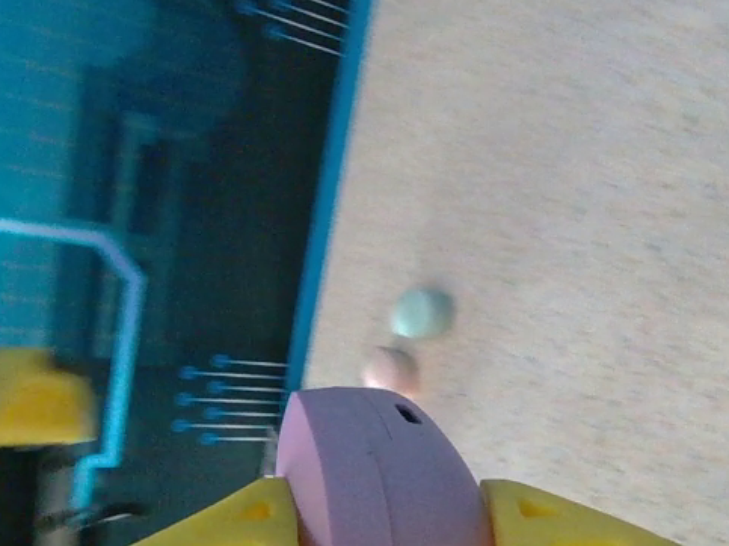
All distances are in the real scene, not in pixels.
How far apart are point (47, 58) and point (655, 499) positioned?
71.0cm

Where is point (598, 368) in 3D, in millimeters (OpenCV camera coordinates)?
(141, 58, 348)

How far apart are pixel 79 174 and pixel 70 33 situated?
0.496ft

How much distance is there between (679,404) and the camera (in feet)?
0.978

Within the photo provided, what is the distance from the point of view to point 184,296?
2.503ft

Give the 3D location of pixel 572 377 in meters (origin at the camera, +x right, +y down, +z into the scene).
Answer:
(0.131, 0.066, 0.364)

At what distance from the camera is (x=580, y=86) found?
394 millimetres

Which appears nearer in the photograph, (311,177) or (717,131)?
(717,131)

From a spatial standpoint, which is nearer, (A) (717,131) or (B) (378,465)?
(B) (378,465)

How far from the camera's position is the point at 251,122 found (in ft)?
2.510

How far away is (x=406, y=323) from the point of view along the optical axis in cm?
49.9

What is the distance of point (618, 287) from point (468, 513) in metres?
0.299

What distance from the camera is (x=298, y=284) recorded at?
2.705ft

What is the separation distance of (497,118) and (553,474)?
0.272m

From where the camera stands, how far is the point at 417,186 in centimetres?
56.7

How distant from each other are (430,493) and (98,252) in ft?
2.341

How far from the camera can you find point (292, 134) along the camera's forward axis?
2.589 feet

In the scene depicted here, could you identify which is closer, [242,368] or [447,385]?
[447,385]

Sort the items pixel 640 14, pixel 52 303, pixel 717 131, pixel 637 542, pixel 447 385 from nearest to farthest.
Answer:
1. pixel 637 542
2. pixel 717 131
3. pixel 640 14
4. pixel 447 385
5. pixel 52 303

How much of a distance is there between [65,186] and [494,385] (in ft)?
1.764

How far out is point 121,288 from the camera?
729mm

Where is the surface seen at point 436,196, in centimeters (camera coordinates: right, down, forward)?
(6.6, -6.8, 53.5)

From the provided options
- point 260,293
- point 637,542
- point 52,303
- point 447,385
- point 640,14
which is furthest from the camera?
point 260,293
